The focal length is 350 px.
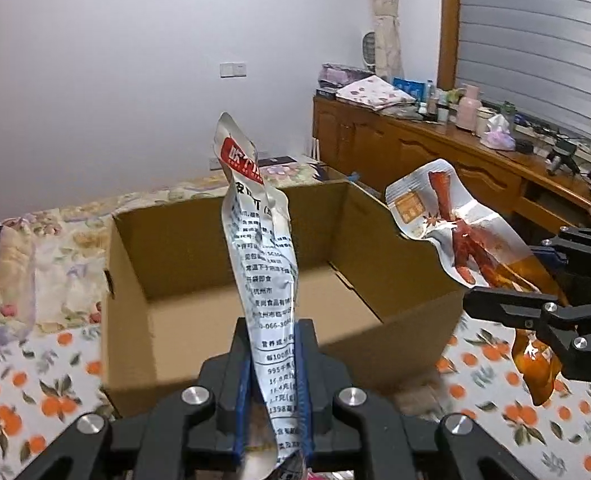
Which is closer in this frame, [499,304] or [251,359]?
[251,359]

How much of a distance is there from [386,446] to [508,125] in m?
1.658

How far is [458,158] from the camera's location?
1.396 metres

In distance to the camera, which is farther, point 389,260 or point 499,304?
point 389,260

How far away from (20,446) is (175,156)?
1968 millimetres

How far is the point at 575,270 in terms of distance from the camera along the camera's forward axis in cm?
16.2

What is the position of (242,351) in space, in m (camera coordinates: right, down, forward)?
(-0.016, 0.034, 0.102)

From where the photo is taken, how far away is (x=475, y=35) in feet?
4.917

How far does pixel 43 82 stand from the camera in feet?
4.383

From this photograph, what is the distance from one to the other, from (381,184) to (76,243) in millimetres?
1549

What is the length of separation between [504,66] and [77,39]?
226.6 cm

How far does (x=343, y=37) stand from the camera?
6.894 ft

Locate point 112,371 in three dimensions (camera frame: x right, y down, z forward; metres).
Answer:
(-0.114, 0.084, 0.185)

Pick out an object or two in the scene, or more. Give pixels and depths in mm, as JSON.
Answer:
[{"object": "silver packet", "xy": [265, 294], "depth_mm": 114}, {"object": "box", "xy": [225, 294], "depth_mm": 425}, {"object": "bed", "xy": [34, 395], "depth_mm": 256}]

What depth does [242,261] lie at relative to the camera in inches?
4.64

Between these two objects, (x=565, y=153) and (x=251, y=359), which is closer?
(x=251, y=359)

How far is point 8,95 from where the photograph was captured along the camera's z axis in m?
1.249

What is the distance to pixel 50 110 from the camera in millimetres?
1434
